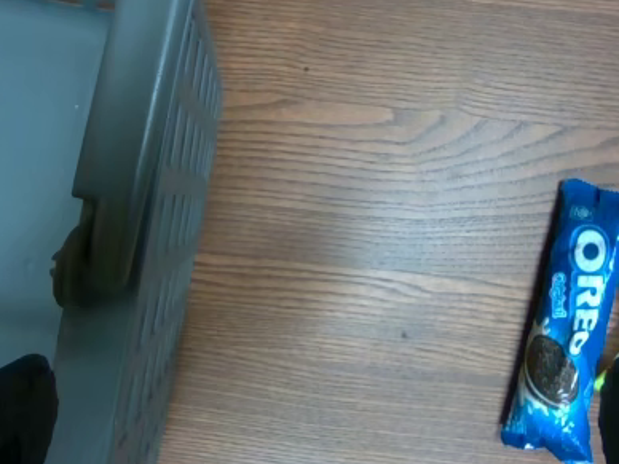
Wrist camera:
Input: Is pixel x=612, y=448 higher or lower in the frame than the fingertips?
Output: lower
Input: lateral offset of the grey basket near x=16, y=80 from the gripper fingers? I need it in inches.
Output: left 8.9 in
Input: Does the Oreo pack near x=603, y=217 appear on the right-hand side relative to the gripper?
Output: yes
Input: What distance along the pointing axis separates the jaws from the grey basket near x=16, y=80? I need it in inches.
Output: 12.3 in
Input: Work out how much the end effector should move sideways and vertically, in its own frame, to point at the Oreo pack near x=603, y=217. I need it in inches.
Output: right 7.8 in, down 3.8 in
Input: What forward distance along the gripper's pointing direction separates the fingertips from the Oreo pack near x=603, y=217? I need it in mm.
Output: 252 mm
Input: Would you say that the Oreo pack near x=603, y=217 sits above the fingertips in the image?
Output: yes
